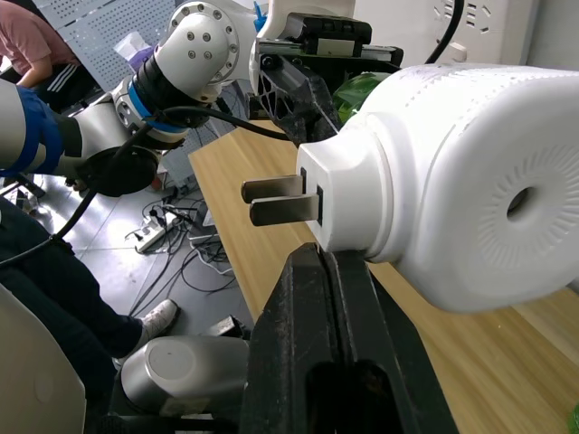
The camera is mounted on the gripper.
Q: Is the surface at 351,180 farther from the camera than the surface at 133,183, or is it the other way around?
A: The surface at 133,183.
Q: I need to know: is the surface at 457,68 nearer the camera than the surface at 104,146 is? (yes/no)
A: Yes.
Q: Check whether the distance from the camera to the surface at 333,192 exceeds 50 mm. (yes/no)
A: Yes.
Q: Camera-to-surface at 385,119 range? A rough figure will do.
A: 83 mm.
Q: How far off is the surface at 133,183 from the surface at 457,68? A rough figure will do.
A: 305 mm.
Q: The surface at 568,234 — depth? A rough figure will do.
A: 86 mm.
